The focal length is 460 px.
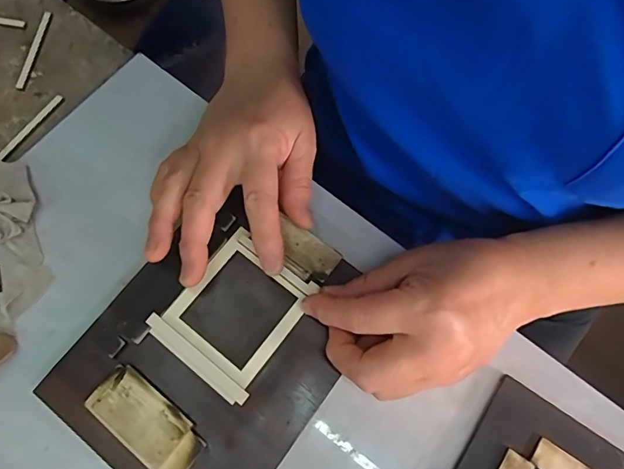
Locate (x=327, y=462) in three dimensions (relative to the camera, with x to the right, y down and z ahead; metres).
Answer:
(0.009, 0.140, 0.284)

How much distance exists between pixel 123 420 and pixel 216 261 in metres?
0.111

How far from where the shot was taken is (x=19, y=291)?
29.4cm

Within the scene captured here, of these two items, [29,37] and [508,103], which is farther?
[29,37]

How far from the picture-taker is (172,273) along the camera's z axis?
11.67 inches

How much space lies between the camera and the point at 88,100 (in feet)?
1.155

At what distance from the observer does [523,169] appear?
252 millimetres

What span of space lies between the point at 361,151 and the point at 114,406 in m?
0.227

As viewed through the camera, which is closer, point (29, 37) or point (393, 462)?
point (393, 462)

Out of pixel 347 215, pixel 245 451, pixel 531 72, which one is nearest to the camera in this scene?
pixel 531 72

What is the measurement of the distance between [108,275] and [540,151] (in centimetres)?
27.8

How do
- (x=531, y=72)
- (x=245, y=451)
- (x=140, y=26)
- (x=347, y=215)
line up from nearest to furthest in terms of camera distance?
1. (x=531, y=72)
2. (x=245, y=451)
3. (x=347, y=215)
4. (x=140, y=26)

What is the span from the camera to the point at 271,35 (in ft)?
1.074

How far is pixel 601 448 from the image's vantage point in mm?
290

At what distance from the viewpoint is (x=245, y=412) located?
0.910ft

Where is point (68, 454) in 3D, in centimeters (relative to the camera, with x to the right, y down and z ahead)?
(-15.2, 13.6, 27.5)

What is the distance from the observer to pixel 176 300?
11.59 inches

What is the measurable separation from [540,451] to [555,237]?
0.130 m

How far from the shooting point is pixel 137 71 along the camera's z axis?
0.364 metres

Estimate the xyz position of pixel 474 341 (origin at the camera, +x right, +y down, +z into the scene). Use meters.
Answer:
(0.088, 0.058, 0.256)

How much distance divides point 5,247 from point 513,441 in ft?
1.173

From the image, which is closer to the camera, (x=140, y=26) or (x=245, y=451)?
(x=245, y=451)

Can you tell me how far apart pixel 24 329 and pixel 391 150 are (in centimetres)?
26.7
